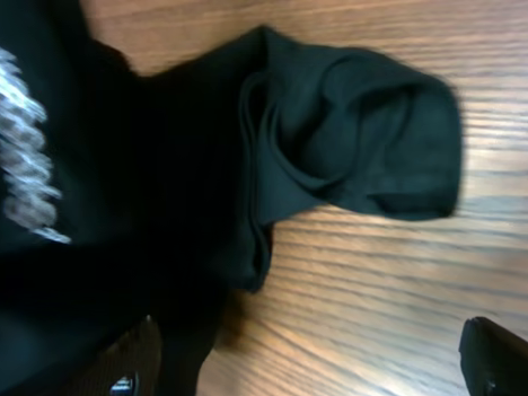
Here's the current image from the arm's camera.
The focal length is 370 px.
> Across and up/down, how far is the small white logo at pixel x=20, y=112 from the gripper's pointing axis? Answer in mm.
101 millimetres left, 47 millimetres up
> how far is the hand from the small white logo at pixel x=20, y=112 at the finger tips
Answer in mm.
125 millimetres
